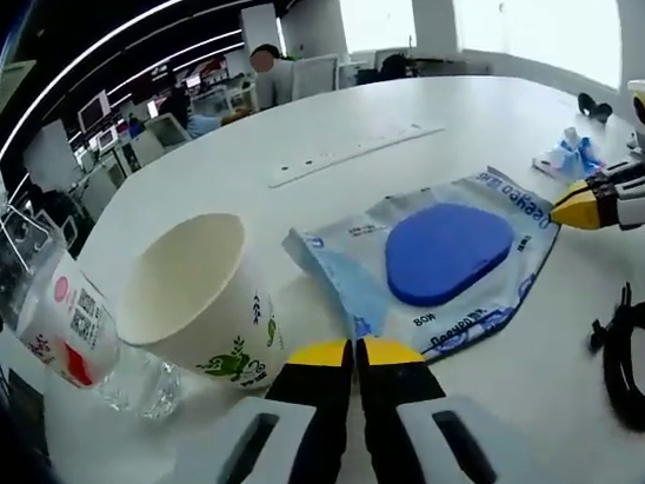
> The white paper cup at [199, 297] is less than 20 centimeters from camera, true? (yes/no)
yes
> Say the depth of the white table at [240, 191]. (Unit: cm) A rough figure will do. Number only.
31
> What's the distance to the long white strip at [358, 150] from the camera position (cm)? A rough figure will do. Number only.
33
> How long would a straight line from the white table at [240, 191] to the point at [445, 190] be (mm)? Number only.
245
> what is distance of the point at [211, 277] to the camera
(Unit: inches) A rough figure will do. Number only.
5
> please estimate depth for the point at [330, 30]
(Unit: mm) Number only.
3422
